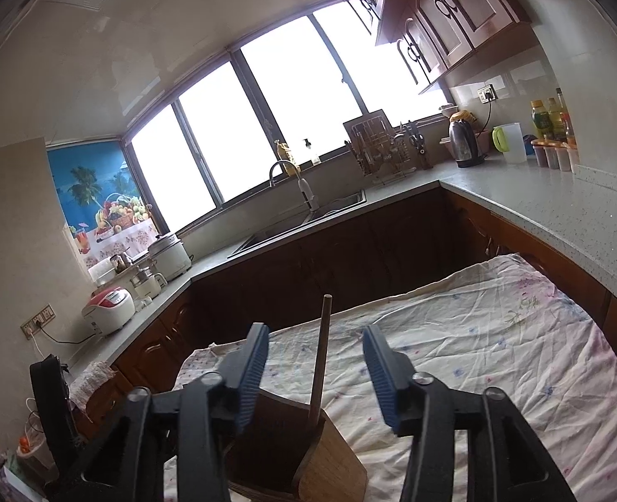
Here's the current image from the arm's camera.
Estimate the true distance between point (269, 312) and point (461, 358).
=> Approximately 4.0 feet
Tell me the distance from the viewpoint to point (269, 312).
=> Approximately 4.6 feet
Camera distance of point (251, 303)?
=> Approximately 4.6 feet
I want to know how far point (161, 75) is from point (379, 292).
=> Approximately 7.3 feet
Please tell me the depth of point (161, 75) as seen from the camera.
=> Approximately 4.7 feet
Which one is farther, camera-wise: point (379, 292) or point (461, 358)?
=> Point (379, 292)
